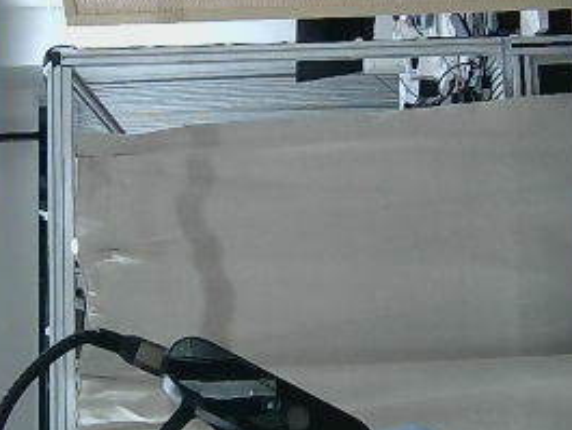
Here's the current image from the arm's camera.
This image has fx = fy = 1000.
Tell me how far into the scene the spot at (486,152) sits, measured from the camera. The spot at (486,152) sits about 199 centimeters away.
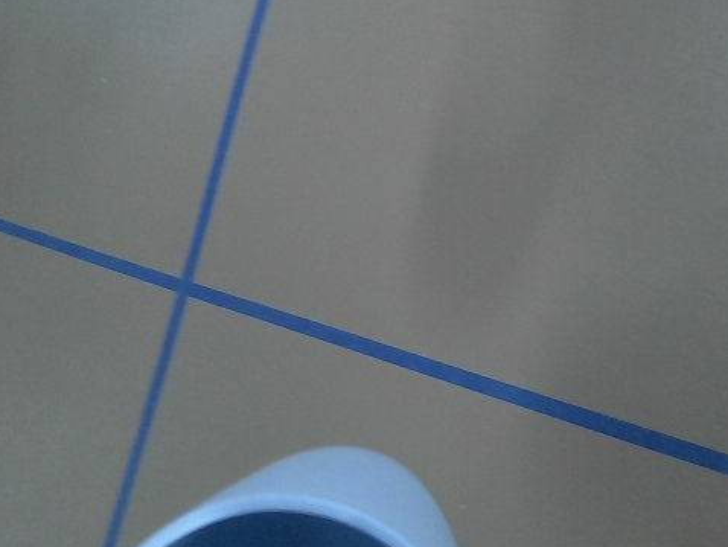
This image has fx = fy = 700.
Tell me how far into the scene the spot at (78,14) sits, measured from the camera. The spot at (78,14) sits about 59 centimeters away.
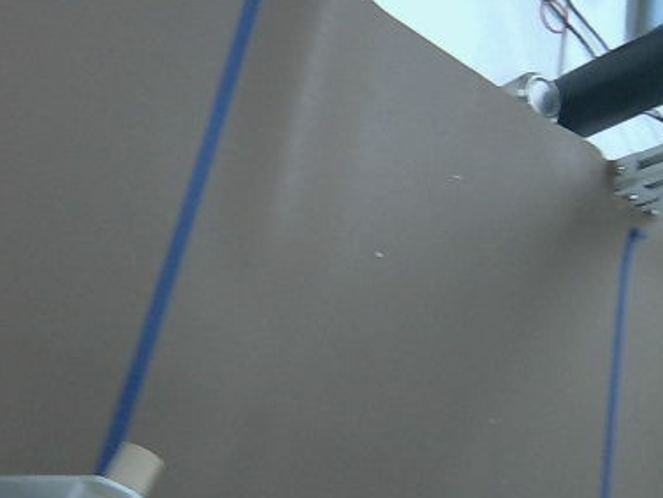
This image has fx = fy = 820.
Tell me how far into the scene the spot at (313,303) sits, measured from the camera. The spot at (313,303) sits about 54 centimeters away.
